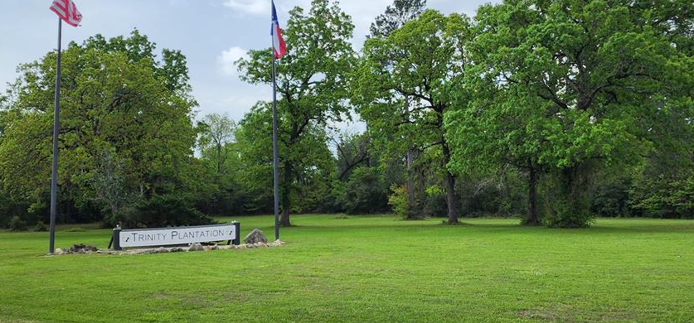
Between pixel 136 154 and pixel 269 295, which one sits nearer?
pixel 269 295

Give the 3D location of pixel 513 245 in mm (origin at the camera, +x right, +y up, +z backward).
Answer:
(5778, -2915, -20399)

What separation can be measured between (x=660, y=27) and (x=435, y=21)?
13.5 metres

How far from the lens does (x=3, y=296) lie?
11780 mm

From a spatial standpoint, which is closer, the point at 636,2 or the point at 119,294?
the point at 119,294

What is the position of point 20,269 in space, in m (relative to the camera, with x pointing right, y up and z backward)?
(-8.72, -2.89, -15.89)

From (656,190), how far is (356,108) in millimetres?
30402

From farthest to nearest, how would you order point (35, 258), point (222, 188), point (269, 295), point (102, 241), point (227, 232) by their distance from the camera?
1. point (222, 188)
2. point (102, 241)
3. point (227, 232)
4. point (35, 258)
5. point (269, 295)

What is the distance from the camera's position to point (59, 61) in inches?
804

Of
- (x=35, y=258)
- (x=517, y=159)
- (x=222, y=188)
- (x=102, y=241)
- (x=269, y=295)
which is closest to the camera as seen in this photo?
(x=269, y=295)

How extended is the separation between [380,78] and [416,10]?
2315 centimetres

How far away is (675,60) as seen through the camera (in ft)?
87.5

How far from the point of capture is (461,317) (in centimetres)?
891

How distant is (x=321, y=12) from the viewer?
4249cm

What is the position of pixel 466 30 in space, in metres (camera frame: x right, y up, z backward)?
(7.57, 8.33, -37.14)

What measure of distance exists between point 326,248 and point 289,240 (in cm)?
564

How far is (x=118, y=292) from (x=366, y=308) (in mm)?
5220

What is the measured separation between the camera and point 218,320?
923 cm

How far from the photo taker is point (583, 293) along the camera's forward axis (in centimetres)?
1028

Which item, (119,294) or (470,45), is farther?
(470,45)

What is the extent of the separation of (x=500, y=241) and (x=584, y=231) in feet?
23.6

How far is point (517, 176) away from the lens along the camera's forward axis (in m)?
42.0

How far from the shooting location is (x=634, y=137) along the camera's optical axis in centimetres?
2616
